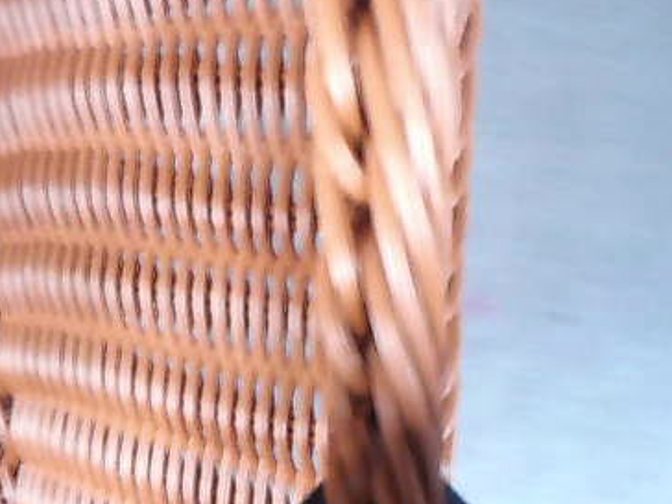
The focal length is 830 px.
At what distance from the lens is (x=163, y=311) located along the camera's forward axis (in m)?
0.203

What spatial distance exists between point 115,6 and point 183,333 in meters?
0.080

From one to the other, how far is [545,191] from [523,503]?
136mm

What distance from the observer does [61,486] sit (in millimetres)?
234

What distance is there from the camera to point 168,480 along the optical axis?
0.203m

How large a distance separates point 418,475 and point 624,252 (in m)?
0.285

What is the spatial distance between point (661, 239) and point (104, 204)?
0.238 m

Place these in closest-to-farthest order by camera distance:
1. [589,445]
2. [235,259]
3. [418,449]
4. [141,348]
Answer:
[418,449], [235,259], [141,348], [589,445]

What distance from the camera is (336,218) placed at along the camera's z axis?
0.092 metres

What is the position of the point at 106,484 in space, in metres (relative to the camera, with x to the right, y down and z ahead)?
(-0.060, 0.061, 0.220)

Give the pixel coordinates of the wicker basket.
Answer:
[122, 290]

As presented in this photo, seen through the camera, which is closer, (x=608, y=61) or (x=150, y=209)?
(x=150, y=209)

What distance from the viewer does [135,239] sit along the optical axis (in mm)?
209

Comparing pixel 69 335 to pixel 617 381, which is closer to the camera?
pixel 69 335

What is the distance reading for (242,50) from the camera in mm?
182

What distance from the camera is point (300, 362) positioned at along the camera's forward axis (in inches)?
6.87

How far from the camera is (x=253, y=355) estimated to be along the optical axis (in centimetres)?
18.3

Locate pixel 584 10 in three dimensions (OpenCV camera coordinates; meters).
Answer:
(0.108, -0.105, 0.367)
